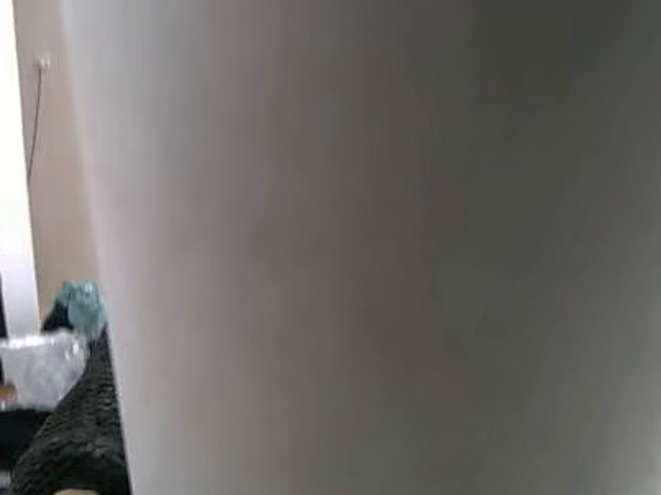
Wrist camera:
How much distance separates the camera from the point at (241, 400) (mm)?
52mm.
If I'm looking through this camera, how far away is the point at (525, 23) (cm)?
4.4cm.
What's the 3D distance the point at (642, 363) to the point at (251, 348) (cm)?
2.9cm.
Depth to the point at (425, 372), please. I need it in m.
0.049m.
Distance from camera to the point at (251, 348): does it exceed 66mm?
No.
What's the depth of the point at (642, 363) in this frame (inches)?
2.0in.
